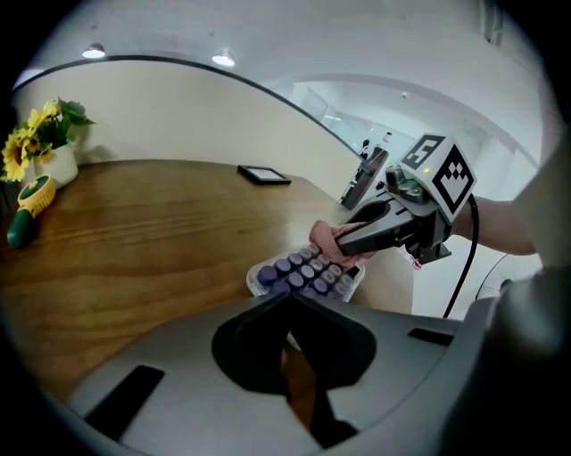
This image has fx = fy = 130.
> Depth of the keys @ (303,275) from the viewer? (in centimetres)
Around 14.0cm
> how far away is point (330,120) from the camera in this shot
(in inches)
Around 126.1in
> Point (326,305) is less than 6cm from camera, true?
No
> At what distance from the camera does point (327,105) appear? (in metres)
Around 2.896m
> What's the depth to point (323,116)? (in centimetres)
Around 310.0cm
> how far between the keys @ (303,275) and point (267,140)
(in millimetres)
Around 472mm
